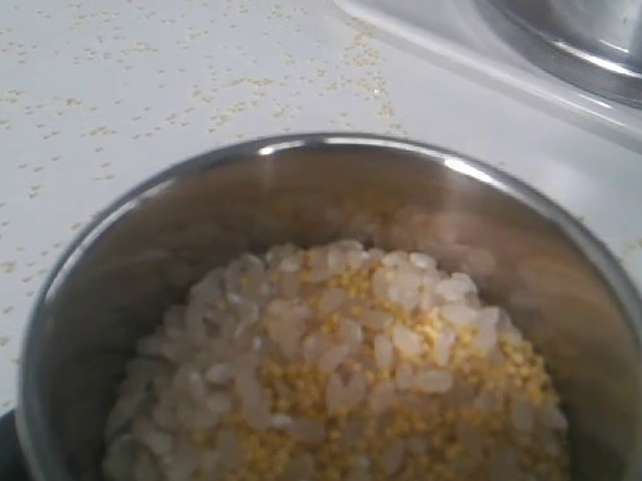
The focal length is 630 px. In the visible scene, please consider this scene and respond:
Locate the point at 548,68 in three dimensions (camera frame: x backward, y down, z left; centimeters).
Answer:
(-23.3, -6.4, -8.4)

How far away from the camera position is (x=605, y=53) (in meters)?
0.213

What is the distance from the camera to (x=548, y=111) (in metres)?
0.221

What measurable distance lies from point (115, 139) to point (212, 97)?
0.039 meters

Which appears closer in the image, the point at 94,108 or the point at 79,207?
the point at 79,207

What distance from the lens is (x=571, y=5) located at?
21.1cm

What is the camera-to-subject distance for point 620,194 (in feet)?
0.638

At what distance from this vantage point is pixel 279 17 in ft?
0.883

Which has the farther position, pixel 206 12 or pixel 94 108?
pixel 206 12

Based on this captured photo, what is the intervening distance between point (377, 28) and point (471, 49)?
0.038m

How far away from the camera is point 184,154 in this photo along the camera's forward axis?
0.205 meters

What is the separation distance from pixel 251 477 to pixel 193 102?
0.570 feet

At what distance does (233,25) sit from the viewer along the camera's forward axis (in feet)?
0.868

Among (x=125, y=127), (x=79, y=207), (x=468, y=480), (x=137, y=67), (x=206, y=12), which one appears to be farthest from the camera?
(x=206, y=12)

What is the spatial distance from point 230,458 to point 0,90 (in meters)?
0.201

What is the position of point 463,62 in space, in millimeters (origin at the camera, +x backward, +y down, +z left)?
(-232, -66, -53)

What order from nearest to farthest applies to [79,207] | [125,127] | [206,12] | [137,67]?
[79,207]
[125,127]
[137,67]
[206,12]

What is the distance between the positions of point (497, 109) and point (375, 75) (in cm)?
4.8

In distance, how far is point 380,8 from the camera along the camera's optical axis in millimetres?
268

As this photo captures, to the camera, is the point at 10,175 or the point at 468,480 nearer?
the point at 468,480

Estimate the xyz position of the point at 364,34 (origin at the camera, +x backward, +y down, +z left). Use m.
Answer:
(-0.259, -0.086, -0.018)

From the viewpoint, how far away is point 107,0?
0.913 feet

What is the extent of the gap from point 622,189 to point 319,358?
0.139 m
